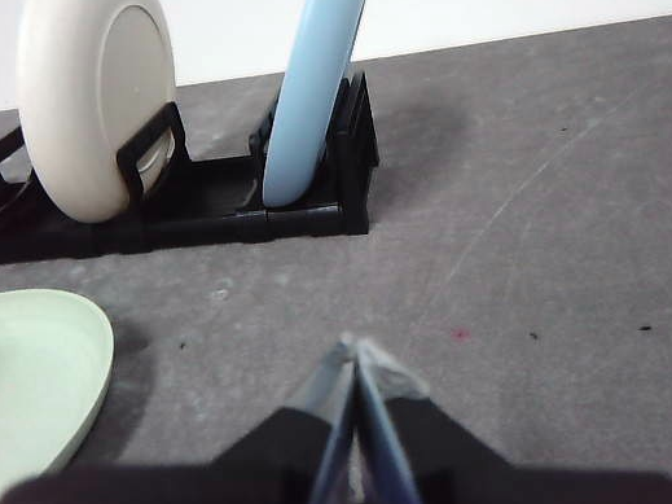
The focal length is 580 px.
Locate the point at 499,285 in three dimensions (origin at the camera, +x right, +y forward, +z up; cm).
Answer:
(9.2, 32.8, -1.9)

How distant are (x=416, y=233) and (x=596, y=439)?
0.184 meters

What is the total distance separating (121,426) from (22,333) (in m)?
0.117

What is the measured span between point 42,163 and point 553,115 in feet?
1.297

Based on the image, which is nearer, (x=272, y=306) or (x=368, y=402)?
(x=368, y=402)

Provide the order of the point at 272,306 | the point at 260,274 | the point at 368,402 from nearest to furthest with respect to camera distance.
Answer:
the point at 368,402 < the point at 272,306 < the point at 260,274

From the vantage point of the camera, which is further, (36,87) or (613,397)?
(36,87)

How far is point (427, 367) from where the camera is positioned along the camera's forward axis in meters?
0.289

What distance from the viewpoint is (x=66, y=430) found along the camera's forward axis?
0.980ft

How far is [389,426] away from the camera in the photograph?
0.091 m

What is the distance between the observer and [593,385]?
0.850ft

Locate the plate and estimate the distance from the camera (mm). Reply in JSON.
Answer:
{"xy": [25, 385], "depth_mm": 339}

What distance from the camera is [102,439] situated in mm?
296

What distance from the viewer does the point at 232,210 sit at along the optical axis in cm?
42.3

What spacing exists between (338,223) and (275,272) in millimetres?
56

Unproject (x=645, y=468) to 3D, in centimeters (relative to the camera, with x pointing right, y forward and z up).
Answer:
(11.9, 22.3, -8.3)

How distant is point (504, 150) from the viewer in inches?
18.18

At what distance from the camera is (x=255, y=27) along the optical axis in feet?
2.377
